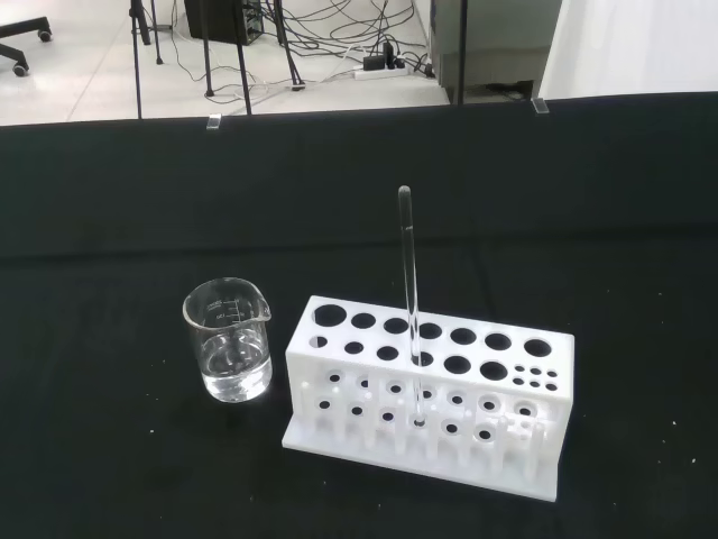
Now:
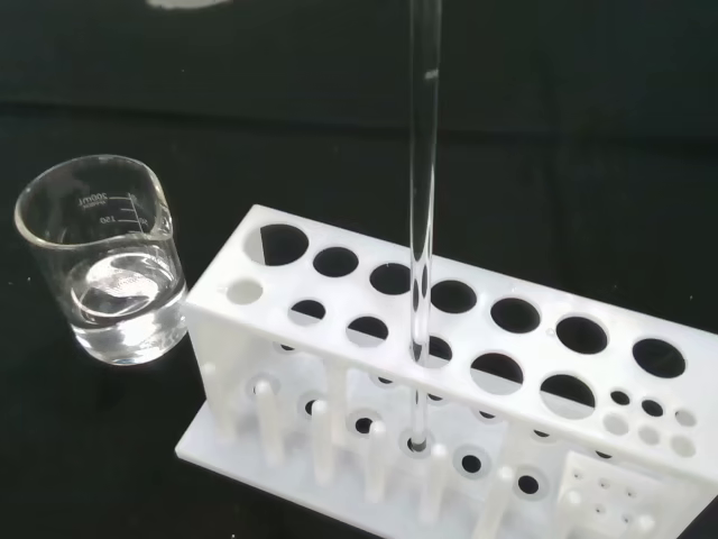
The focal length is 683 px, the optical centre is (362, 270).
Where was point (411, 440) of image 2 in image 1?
[416, 420]
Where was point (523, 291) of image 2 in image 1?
[465, 324]
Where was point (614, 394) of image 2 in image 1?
[516, 367]
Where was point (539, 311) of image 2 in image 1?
[475, 333]
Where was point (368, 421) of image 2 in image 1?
[390, 414]
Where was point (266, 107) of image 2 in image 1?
[288, 236]
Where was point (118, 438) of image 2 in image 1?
[245, 442]
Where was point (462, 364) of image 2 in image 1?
[439, 362]
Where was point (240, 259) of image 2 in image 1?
[311, 325]
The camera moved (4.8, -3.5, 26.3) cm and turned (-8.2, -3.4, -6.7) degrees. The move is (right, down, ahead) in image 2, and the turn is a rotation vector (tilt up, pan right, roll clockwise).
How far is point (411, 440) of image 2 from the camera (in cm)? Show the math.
Match in image 1: (416, 420)
Lens distortion: small
Corrected for the turn = (416, 420) rotated by (8.2, 3.4, 6.7) degrees = (443, 328)
Disparity in y = 328 - 440 = -112 px
Pixels from centre = 328 - 270 = 58 px
Depth = (focal length · move down - pixels from centre · move ahead) / disparity = (683 · (-3.5) - 58 · 26.3) / (-112) = (-2390.5 - 1525.4) / (-112) = -3915.9 / (-112) = 35.0 cm
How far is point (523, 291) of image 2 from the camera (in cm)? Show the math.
Match in image 1: (465, 324)
Lens distortion: small
Corrected for the turn = (465, 324) rotated by (8.2, 3.4, 6.7) degrees = (505, 240)
Disparity in y = 240 - 291 = -51 px
Pixels from centre = 240 - 270 = -30 px
Depth = (focal length · move down - pixels from centre · move ahead) / disparity = (683 · (-3.5) - (-30) · 26.3) / (-51) = (-2390.5 - (-789)) / (-51) = -1601.5 / (-51) = 31.4 cm
